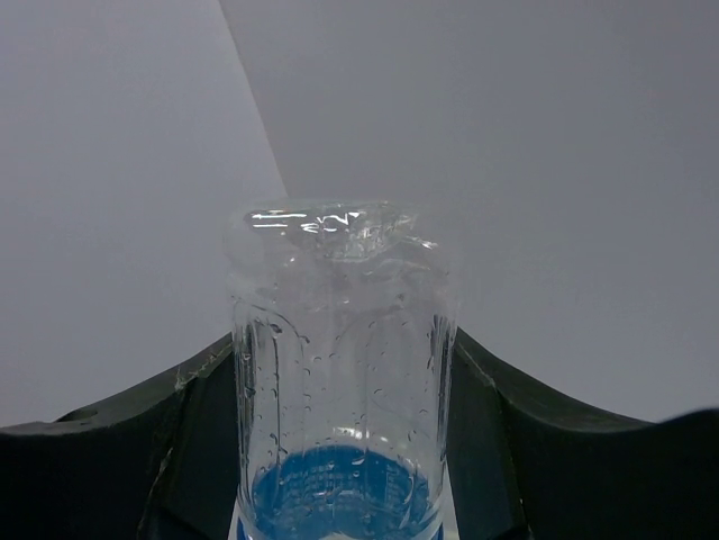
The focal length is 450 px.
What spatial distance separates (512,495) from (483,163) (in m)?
0.391

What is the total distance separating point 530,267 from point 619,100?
16.1cm

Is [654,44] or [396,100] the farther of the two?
[396,100]

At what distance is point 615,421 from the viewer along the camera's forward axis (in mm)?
68

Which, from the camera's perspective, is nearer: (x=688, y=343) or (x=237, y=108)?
(x=688, y=343)

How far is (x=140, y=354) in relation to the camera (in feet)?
1.483

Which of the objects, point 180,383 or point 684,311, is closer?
point 180,383

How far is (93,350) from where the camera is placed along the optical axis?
1.389ft

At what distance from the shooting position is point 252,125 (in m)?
0.531

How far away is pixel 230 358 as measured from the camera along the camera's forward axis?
0.112 meters

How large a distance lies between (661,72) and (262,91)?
1.318 feet

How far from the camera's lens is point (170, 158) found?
0.484 meters

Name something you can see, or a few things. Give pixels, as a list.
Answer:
- bottle (344,338)
- blue label (337,495)

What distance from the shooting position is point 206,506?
95mm

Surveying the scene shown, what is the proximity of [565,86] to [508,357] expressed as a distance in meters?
0.272

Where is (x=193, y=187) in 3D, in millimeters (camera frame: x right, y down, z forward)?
(-189, -97, 497)

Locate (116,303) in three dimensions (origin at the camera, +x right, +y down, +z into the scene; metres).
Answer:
(-0.246, 0.030, 0.442)

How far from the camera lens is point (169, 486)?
7.8 centimetres
